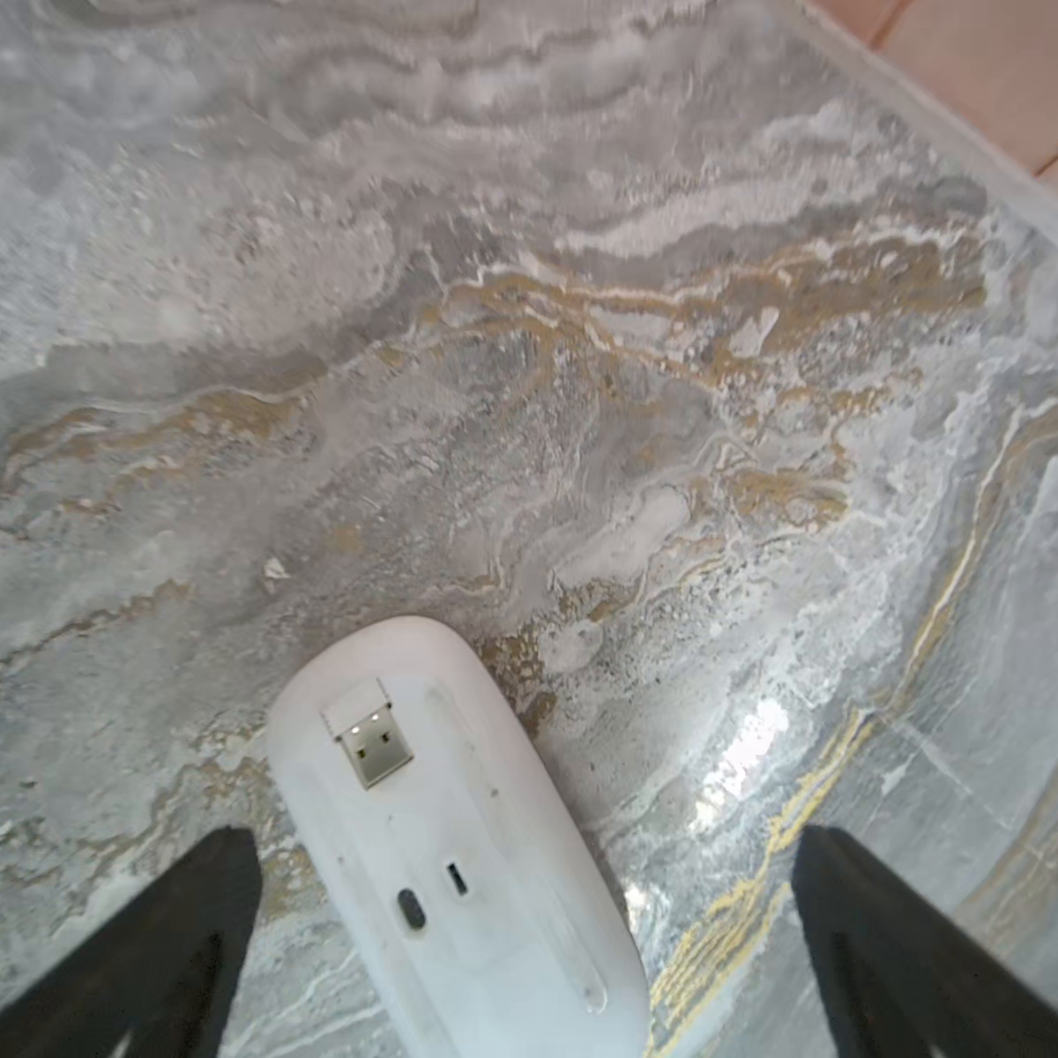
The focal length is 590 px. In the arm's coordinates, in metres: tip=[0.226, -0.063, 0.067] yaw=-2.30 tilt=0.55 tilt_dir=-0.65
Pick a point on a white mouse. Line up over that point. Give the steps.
White mouse: at (438, 835)
Spot straight below the gripper: (547, 769)
Offset right in the picture: about -0.024 m
Offset up in the picture: about -0.012 m
Picture right, in the arm's axes = (cos(yaw), sin(yaw)) = (cos(-2.30), sin(-2.30)) = (-0.666, -0.746)
Picture up, in the arm's axes = (-sin(yaw), cos(yaw)) = (0.746, -0.666)
Move = offset right * picture right + offset up * picture up = -0.024 * (-0.666, -0.746) + (-0.012) * (0.746, -0.666) = (0.007, 0.026) m
Target = tip + move = (0.226, -0.063) + (0.007, 0.026) = (0.233, -0.037) m
Length of the move = sqrt(0.007^2 + 0.026^2) = 0.027 m
Already lined up (within 0.02 m)? 0.027 >= 0.02, so no
